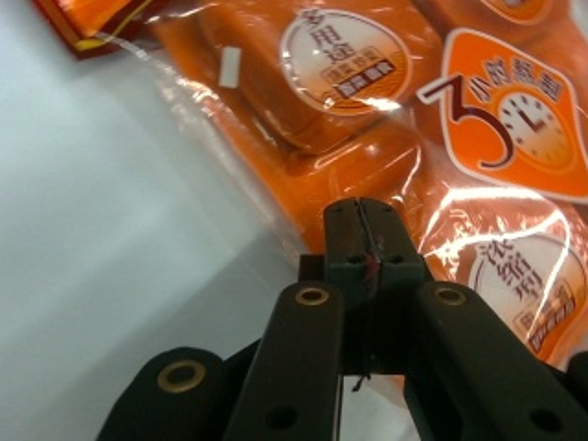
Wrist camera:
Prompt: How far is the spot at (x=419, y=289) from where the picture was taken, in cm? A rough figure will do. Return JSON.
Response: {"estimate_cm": 7}

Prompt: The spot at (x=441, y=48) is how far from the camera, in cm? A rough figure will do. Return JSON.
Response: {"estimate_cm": 10}

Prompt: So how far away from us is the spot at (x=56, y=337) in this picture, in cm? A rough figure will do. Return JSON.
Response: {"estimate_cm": 10}

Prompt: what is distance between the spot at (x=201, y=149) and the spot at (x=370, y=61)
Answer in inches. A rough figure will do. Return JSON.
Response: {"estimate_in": 2}

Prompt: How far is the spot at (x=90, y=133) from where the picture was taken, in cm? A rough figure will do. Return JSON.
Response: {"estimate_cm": 11}

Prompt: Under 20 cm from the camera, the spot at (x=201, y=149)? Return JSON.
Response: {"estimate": true}

